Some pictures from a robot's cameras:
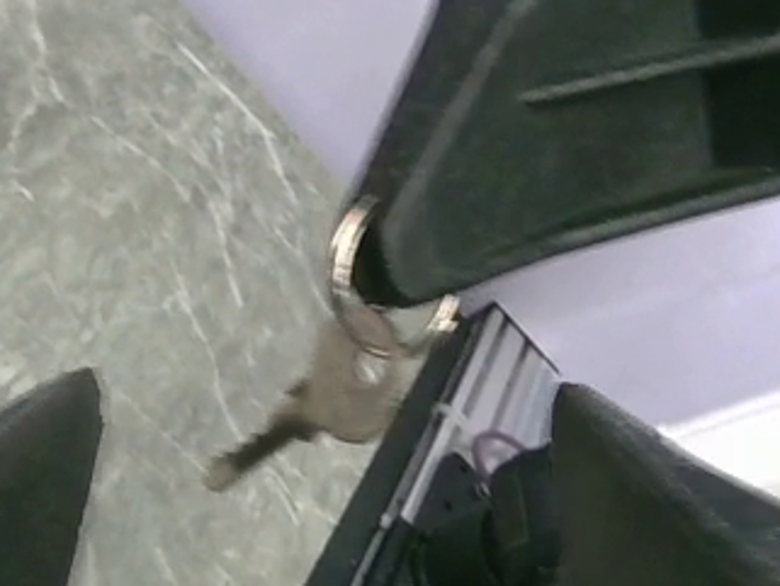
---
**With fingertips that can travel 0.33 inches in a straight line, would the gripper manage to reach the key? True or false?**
False.

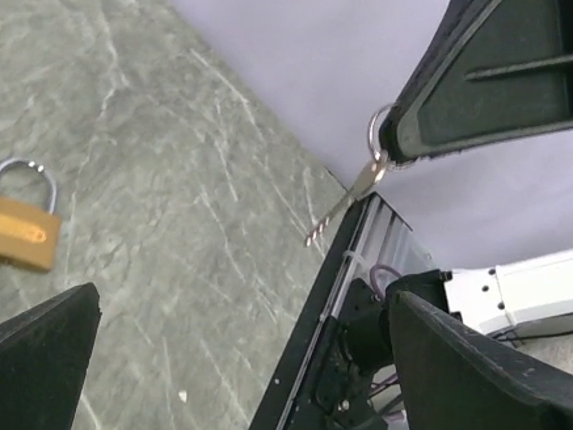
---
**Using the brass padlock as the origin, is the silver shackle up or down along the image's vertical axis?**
Up.

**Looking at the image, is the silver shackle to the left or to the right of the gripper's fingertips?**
Left.

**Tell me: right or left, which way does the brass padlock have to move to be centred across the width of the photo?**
Right.

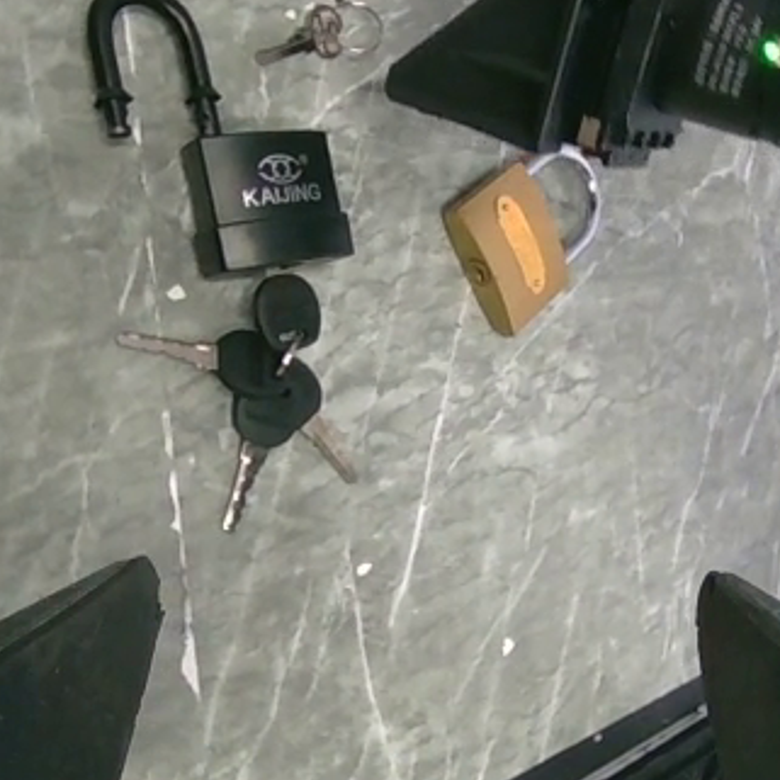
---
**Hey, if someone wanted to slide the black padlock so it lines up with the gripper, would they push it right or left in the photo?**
Right.

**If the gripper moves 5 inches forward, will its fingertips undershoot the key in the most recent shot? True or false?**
True.

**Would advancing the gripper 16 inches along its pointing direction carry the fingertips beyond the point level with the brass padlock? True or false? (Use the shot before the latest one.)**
True.

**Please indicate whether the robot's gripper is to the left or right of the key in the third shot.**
Right.

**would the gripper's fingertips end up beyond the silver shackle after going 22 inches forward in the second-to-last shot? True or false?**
True.

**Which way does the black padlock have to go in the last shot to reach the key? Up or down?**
Down.

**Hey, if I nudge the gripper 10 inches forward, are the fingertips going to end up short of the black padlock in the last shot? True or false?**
False.

